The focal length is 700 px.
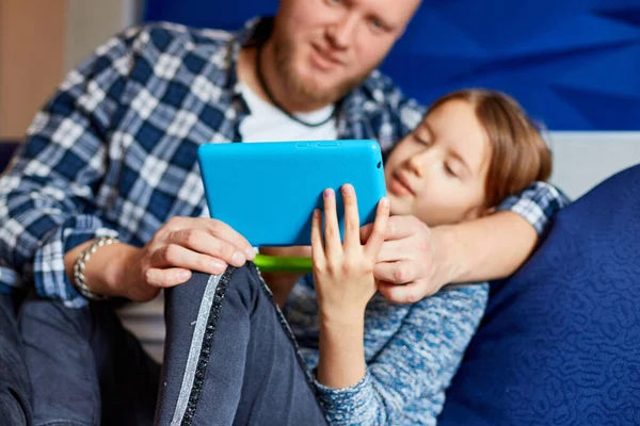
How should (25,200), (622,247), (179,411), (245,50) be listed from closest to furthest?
1. (179,411)
2. (622,247)
3. (25,200)
4. (245,50)

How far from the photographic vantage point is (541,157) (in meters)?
1.25

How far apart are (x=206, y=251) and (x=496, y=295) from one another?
1.62ft

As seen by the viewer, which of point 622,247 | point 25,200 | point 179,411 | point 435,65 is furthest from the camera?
point 435,65

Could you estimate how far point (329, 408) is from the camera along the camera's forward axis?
0.94 meters

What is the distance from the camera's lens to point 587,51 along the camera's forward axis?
1632mm

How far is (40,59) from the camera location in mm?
2863

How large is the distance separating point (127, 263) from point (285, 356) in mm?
290

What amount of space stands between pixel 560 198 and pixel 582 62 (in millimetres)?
569

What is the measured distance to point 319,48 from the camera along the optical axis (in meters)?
1.43

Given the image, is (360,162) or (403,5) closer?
(360,162)

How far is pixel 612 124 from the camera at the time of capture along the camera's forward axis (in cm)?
160

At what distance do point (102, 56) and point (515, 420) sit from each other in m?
1.07

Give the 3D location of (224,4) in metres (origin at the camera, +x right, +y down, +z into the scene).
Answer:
(-0.30, -0.65, 2.18)

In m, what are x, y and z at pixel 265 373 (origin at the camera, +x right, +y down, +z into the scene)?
(-0.07, 0.21, 0.90)

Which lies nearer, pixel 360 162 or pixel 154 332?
pixel 360 162

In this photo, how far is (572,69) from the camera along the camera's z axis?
1.65 metres

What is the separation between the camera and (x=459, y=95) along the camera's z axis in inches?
49.9

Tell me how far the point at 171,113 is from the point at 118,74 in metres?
0.14

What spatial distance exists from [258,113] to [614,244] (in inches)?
30.2

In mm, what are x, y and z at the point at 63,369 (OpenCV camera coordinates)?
(-378, 230, 1027)

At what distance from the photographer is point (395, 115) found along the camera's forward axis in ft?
5.15

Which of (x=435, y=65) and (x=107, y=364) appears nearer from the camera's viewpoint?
(x=107, y=364)
